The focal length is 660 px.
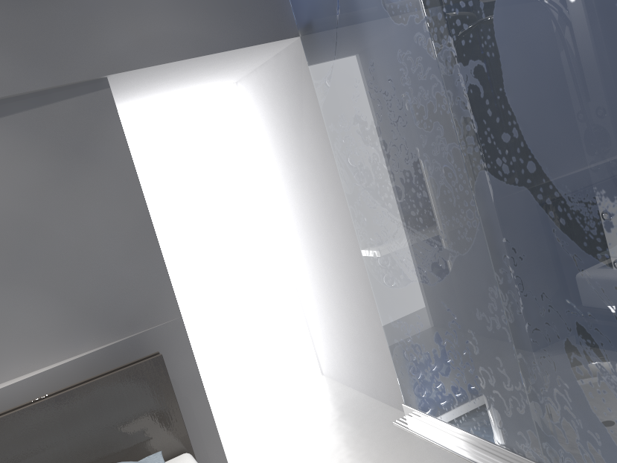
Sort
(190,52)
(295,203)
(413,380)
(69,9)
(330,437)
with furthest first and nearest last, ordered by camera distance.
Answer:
1. (295,203)
2. (330,437)
3. (413,380)
4. (190,52)
5. (69,9)

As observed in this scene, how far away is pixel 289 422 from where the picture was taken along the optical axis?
12.5 feet

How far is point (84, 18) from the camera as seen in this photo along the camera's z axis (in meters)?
2.78

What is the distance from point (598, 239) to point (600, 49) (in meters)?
0.54

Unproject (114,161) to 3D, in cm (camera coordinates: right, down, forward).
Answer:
(-84, -30, 286)

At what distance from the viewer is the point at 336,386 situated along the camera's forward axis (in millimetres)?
4143

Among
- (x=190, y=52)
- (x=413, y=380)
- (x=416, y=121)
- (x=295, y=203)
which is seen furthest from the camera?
(x=295, y=203)

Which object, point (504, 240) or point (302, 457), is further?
point (302, 457)

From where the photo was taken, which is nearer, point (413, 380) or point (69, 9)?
point (69, 9)

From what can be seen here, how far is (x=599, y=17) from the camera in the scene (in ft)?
5.42

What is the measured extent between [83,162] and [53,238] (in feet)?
1.13

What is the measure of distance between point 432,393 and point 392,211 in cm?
89

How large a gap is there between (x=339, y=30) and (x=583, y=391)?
1728 millimetres

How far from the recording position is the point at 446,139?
7.89ft

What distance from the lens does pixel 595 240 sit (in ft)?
6.23

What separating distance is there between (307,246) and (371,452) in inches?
50.9

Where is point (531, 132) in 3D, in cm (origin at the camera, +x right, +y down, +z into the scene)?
(68, -30, 199)

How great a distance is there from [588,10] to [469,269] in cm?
112

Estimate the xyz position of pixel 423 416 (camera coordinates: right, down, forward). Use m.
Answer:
(0.56, 0.90, 3.24)

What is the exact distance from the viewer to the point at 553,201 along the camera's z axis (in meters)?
2.00

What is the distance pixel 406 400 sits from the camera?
3.37m

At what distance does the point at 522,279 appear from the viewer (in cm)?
223
